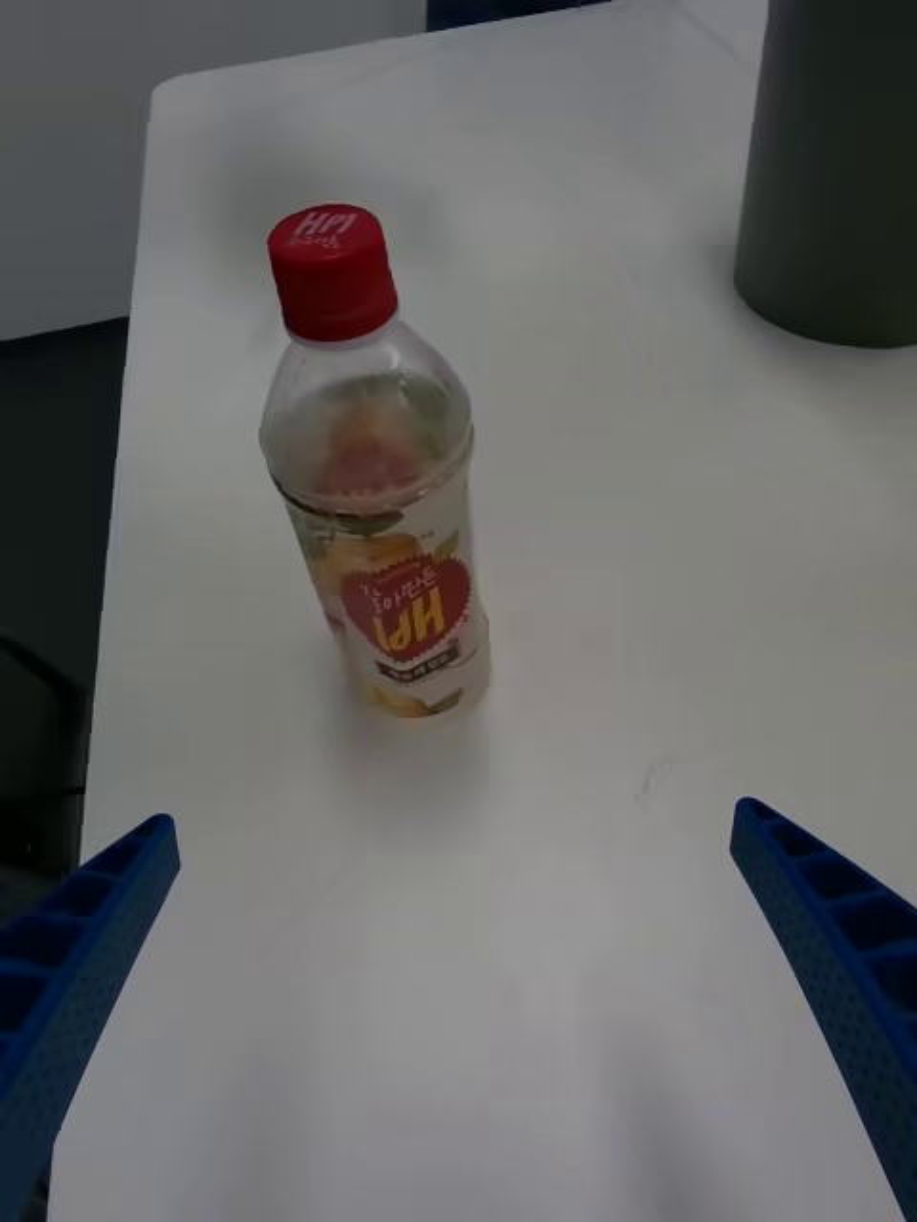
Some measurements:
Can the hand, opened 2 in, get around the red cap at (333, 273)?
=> Yes
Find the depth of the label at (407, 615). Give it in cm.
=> Around 26.9 cm
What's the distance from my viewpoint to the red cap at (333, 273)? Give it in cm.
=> Around 18.2 cm
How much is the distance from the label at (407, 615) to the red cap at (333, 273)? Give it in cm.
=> Around 12.1 cm
